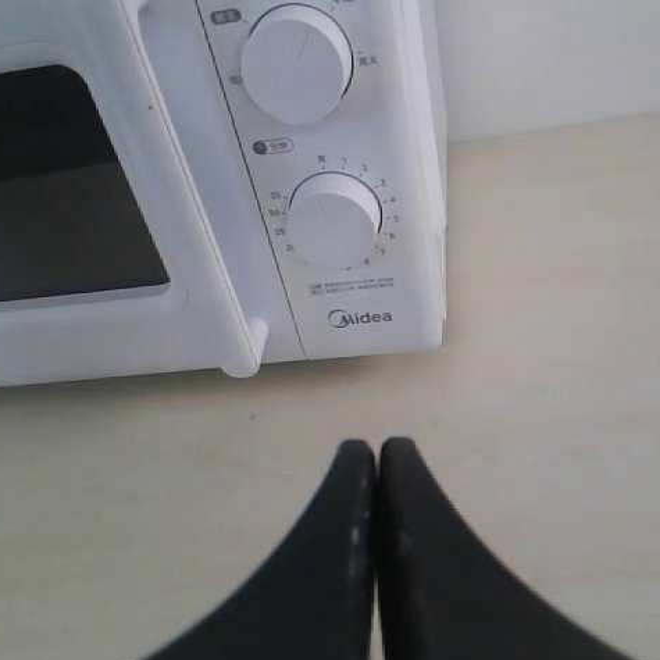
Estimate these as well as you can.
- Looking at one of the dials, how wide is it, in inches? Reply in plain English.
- I'd put it at 1.7 inches.
